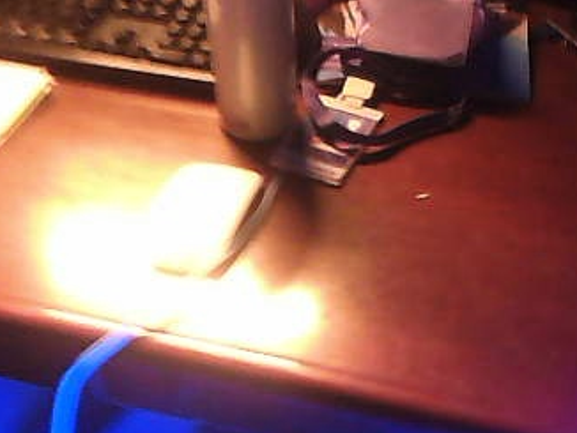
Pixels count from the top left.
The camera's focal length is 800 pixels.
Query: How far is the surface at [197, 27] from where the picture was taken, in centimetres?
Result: Roughly 74.8 cm.
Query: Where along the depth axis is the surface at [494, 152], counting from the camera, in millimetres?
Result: I'd say 638 mm.
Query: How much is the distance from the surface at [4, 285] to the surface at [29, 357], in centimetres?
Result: The distance is about 5.0 cm.
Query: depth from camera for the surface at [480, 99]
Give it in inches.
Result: Estimated at 27.3 in.
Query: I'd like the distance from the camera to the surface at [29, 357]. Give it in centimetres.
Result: It's 54.3 cm away.
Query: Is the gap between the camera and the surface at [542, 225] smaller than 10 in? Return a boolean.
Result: False
